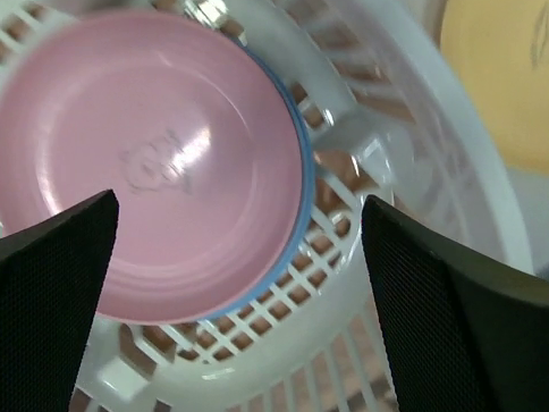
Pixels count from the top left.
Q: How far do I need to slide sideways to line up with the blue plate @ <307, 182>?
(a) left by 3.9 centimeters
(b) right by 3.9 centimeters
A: (b) right by 3.9 centimeters
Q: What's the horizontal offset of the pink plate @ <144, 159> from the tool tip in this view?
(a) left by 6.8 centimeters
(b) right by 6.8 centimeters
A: (a) left by 6.8 centimeters
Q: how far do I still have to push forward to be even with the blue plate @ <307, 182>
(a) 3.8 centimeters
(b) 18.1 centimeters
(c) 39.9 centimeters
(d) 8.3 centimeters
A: (d) 8.3 centimeters
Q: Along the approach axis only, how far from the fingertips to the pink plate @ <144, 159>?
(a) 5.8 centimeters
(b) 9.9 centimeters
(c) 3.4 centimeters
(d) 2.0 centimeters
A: (b) 9.9 centimeters
